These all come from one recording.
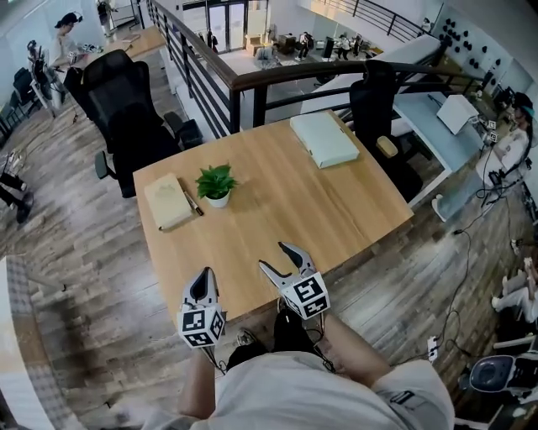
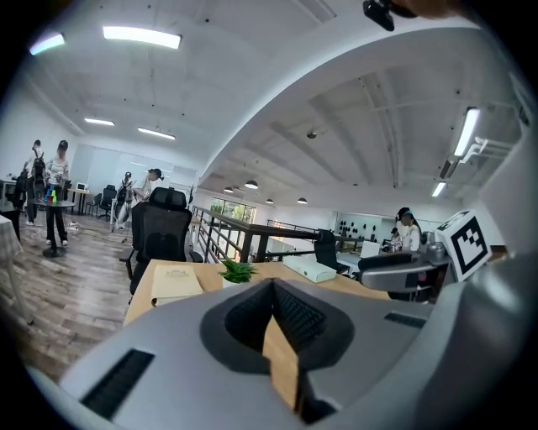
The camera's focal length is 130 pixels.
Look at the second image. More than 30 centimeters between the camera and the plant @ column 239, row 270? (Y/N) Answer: Y
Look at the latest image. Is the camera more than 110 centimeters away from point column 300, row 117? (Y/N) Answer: Y
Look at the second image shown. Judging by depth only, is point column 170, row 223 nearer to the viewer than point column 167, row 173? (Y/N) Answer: Y
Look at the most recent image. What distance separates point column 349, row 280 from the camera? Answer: 78 centimeters
